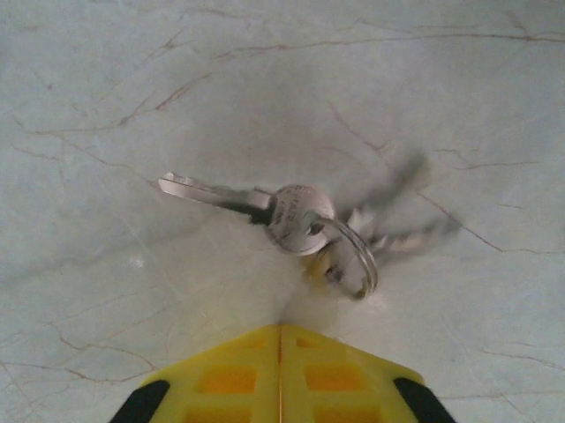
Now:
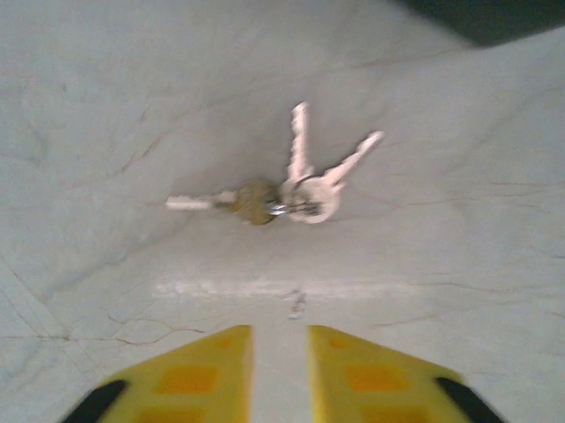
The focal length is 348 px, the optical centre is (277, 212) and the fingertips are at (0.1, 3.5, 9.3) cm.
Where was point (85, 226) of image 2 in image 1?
[45, 198]
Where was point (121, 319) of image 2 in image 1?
[79, 343]
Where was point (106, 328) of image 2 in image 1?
[54, 352]
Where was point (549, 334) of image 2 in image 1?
out of view
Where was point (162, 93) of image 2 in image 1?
[207, 14]
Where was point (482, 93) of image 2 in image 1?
out of view
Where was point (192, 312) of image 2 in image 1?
[185, 348]
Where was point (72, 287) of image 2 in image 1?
[11, 287]
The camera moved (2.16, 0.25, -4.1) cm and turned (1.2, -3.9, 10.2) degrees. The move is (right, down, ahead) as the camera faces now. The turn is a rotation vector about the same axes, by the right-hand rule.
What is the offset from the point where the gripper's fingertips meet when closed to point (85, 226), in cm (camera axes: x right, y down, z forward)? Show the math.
In image 1: (45, 198)
Lens distortion: small
With the camera's turn undone = (45, 198) rotated by (-1.2, 3.9, -10.2) degrees = (79, 243)
Shift in y = 243 − 226 = 17 px
Pixels from centre = 243 − 212 = 31 px
Depth = (focal length × move down − pixels from centre × move ahead) ÷ shift = (348 × 0.25 − 31 × (-4.1)) ÷ 17 = (87 − (-127.1)) ÷ 17 = 214.1 ÷ 17 = 12.6 cm
Right of the camera = (x − centre x) × depth ÷ focal length = (85 − 277) × 12.6 ÷ 348 = -7.0 cm
Down from the camera = (y − centre y) × depth ÷ focal length = (226 − 212) × 12.6 ÷ 348 = 0.5 cm
From the fingertips = (right, down, depth) − fingertips = (-7.0, 0.5, 12.6) − (0.1, 3.5, 9.3) = (-7.1, -3.0, 3.3) cm
Would closing now pinch that exact spot? no
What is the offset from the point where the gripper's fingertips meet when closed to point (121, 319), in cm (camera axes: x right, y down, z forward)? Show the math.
In image 1: (79, 343)
Lens distortion: small
With the camera's turn undone = (79, 343) rotated by (-1.2, 3.9, -10.2) degrees = (133, 377)
Shift in y = 377 − 319 = 58 px
Pixels from centre = 377 − 212 = 165 px
Depth = (focal length × move down − pixels from centre × move ahead) ÷ shift = (348 × 0.25 − 165 × (-4.1)) ÷ 58 = (87 − (-676.5)) ÷ 58 = 763.5 ÷ 58 = 13.2 cm
Right of the camera = (x − centre x) × depth ÷ focal length = (121 − 277) × 13.2 ÷ 348 = -5.9 cm
Down from the camera = (y − centre y) × depth ÷ focal length = (319 − 212) × 13.2 ÷ 348 = 4.1 cm
From the fingertips = (right, down, depth) − fingertips = (-5.9, 4.1, 13.2) − (0.1, 3.5, 9.3) = (-6.0, 0.6, 3.9) cm
Would closing now pinch that exact spot? no
